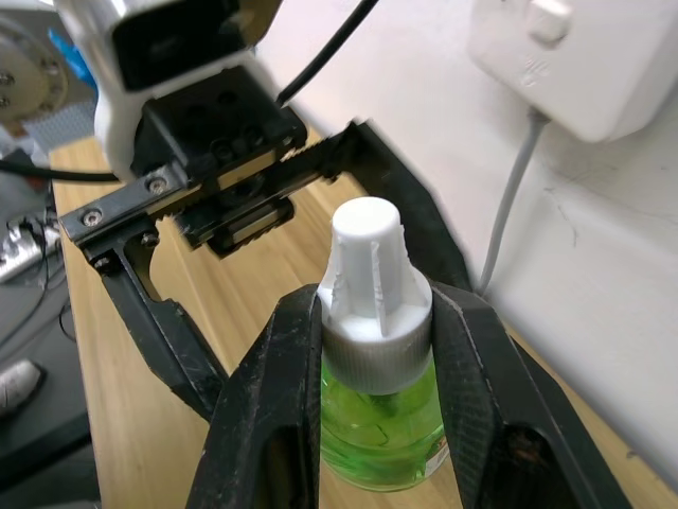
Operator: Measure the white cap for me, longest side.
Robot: Around 4.4 centimeters.
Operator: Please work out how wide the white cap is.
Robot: Around 2.5 centimeters.
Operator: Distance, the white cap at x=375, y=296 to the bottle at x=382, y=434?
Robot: Around 4.1 centimeters.
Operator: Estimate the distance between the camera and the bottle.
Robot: Around 10.1 centimeters.
